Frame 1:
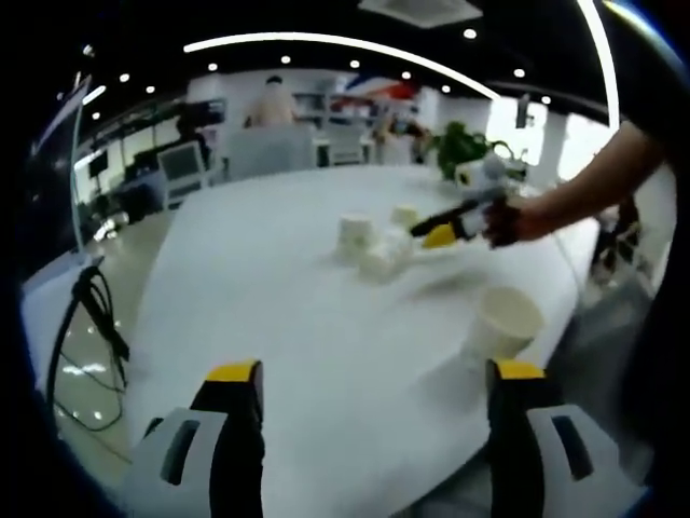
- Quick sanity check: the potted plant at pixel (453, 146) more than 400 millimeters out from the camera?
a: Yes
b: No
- a
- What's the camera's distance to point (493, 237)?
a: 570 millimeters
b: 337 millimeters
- b
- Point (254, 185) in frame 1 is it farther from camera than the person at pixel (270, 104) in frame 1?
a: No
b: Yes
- a
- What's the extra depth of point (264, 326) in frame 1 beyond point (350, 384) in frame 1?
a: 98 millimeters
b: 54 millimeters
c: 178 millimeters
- b
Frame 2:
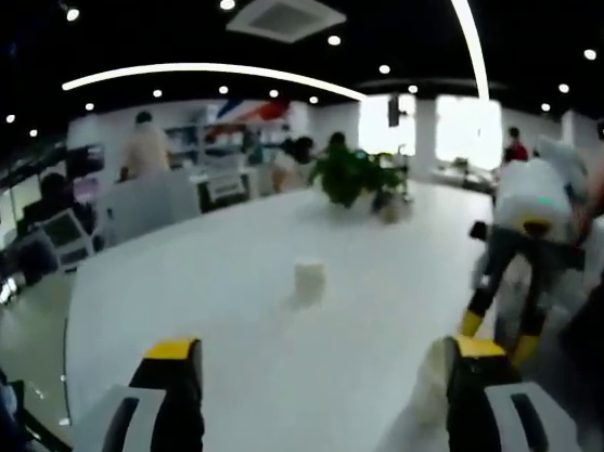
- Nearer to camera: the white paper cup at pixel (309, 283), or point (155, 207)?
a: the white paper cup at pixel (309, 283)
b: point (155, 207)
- a
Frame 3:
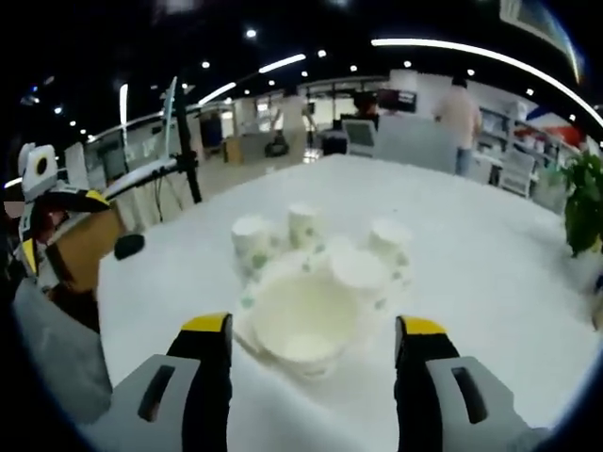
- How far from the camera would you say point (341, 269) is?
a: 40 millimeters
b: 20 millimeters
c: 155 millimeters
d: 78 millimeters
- c
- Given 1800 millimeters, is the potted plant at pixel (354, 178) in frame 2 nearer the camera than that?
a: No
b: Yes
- b
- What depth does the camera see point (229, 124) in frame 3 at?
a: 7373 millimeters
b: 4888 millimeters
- b
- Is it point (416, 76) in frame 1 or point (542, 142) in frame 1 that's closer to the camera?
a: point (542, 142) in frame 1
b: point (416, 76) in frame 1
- a
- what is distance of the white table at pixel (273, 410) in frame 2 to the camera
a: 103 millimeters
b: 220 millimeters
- b
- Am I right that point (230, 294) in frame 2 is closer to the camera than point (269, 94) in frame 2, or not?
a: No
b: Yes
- b
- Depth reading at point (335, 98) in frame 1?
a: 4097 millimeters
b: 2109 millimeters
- a
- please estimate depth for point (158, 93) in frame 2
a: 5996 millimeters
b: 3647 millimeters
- b
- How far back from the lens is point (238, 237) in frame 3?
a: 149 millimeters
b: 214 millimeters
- b
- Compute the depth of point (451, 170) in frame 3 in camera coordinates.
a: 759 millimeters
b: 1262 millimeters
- a
